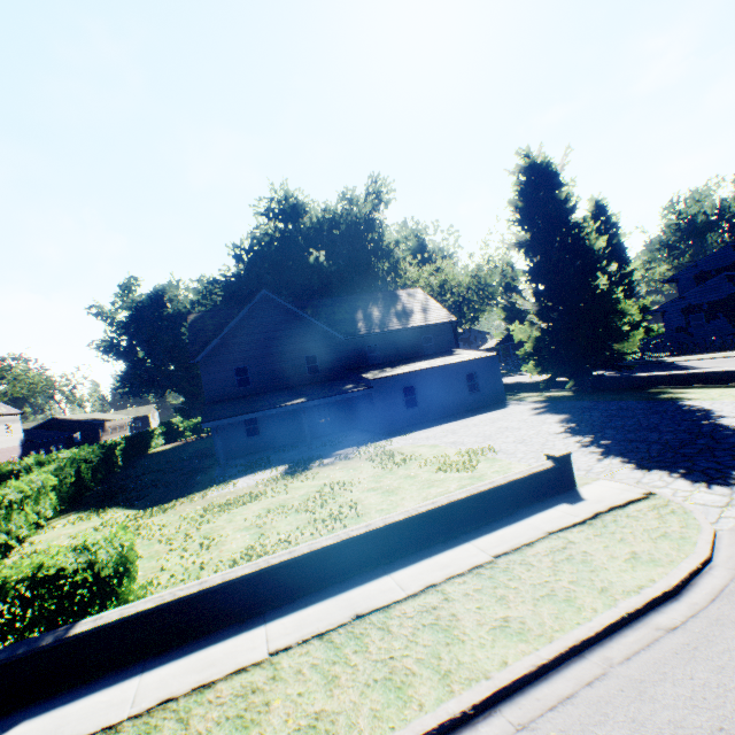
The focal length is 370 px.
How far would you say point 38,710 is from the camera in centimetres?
508

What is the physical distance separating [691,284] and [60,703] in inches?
2247

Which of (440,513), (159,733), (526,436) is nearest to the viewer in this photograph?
(159,733)

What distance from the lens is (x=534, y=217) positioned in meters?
22.6

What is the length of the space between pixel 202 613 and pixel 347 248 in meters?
42.5

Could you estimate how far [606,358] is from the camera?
22.7 m

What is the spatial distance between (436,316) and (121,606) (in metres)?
29.1

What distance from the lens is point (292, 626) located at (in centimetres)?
582

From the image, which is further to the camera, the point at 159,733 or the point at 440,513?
the point at 440,513

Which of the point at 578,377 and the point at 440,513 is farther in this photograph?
the point at 578,377

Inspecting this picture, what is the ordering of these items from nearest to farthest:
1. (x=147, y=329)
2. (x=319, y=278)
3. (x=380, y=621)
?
(x=380, y=621) < (x=319, y=278) < (x=147, y=329)

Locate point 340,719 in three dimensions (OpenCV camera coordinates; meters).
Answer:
(-0.30, 3.89, 4.06)

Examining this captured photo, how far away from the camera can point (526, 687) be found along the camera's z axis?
414cm

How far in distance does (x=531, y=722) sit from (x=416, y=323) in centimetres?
2804

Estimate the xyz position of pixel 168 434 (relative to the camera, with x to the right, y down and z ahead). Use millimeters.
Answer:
(-25822, 8706, 47625)

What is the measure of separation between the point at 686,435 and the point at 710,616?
29.5 ft

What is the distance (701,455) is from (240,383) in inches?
947

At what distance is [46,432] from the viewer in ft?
159

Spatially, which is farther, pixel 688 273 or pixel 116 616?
pixel 688 273

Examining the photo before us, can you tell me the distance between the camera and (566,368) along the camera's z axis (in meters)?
22.0

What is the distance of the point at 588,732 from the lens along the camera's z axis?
140 inches

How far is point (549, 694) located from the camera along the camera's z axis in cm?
401

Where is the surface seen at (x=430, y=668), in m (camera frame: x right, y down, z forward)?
(0.77, 3.69, 4.50)
